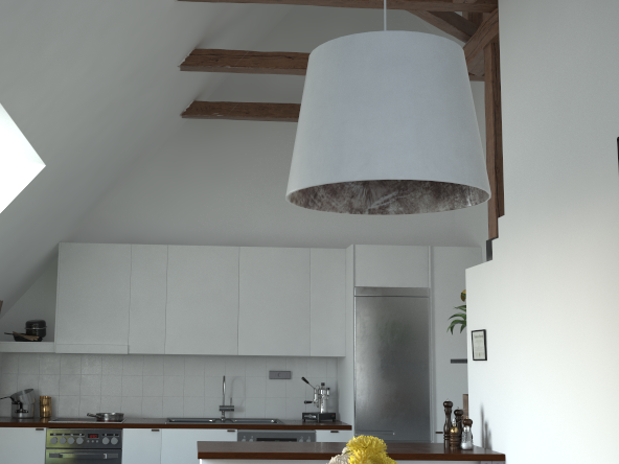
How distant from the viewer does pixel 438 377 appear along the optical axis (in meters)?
7.54

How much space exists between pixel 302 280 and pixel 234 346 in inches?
31.1

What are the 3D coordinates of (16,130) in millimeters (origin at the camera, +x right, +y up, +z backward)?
(-1541, 536, -4789)

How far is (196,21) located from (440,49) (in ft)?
11.1

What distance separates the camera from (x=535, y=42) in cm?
482

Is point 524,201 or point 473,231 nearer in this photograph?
point 524,201

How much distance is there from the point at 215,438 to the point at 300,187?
462cm

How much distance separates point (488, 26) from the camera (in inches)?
221

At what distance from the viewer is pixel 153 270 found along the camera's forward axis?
765 cm

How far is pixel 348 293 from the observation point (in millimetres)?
7688

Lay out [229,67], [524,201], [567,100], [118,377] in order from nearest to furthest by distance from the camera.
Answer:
[567,100], [524,201], [229,67], [118,377]

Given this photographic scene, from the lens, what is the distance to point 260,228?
8.28 metres

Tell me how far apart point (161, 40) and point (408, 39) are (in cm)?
309

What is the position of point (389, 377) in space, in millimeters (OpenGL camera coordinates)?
(633, -1161, -7454)

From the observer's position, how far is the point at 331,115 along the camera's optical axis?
3.00m

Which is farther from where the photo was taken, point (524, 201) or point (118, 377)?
point (118, 377)

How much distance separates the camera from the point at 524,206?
494cm

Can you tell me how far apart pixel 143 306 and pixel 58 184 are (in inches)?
66.9

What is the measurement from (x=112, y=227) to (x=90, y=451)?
2010mm

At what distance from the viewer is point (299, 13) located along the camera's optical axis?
339 inches

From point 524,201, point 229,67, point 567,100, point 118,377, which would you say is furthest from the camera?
point 118,377

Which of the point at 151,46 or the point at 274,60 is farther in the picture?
the point at 274,60

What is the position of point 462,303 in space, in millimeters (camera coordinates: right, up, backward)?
(1243, -582, -7648)
